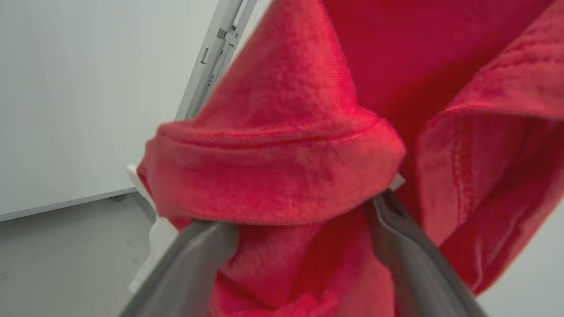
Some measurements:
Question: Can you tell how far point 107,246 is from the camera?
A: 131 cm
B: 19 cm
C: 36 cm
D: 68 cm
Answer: D

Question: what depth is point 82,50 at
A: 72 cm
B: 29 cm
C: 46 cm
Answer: C

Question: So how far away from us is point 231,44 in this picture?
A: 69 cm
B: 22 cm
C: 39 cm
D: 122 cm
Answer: A

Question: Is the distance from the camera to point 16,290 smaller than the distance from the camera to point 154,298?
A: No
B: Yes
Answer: A

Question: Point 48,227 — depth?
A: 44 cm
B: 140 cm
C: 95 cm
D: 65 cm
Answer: D

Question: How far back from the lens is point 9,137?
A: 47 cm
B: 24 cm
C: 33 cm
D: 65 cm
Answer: A

